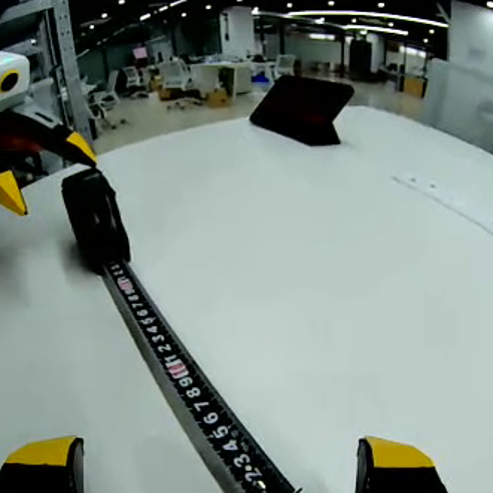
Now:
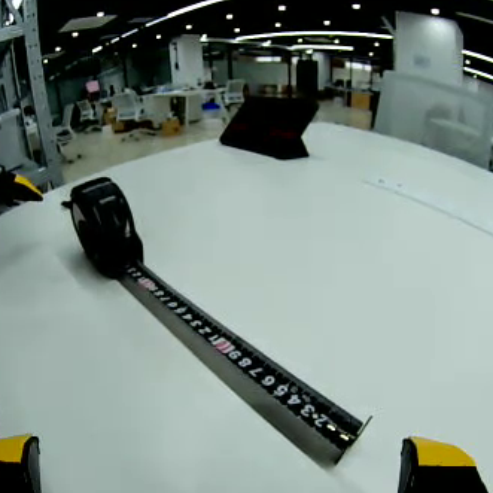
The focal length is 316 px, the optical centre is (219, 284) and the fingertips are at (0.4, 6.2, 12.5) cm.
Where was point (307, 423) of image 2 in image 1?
[234, 476]
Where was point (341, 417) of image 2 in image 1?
[274, 476]
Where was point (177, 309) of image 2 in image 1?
[145, 318]
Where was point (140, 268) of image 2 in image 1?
[123, 266]
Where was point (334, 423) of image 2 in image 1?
[266, 480]
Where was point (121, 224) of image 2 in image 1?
[103, 220]
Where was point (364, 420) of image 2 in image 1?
[295, 488]
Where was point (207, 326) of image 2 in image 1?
[169, 344]
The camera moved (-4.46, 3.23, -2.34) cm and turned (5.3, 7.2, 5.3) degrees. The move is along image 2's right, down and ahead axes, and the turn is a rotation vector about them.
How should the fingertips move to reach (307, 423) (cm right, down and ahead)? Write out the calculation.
Same point in image 1: (234, 476)
Lens distortion: too large to triangulate
Depth by eye ~ 14.7 cm
Right of the camera ~ 4.5 cm
Down from the camera ~ 7.2 cm
Offset = (right, down, depth) - fingertips = (4.5, 7.2, 14.7) - (0.4, 6.2, 12.5) = (4.1, 1.0, 2.2) cm
Would the fingertips close on that exact spot? no
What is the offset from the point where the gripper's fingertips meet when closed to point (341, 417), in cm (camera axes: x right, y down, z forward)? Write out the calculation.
Same point in image 1: (274, 476)
Lens distortion: too large to triangulate
Depth by eye ~ 14.7 cm
Right of the camera ~ 6.4 cm
Down from the camera ~ 7.0 cm
Offset = (right, down, depth) - fingertips = (6.4, 7.0, 14.7) - (0.4, 6.2, 12.5) = (6.0, 0.8, 2.2) cm
Would the fingertips close on that exact spot? no
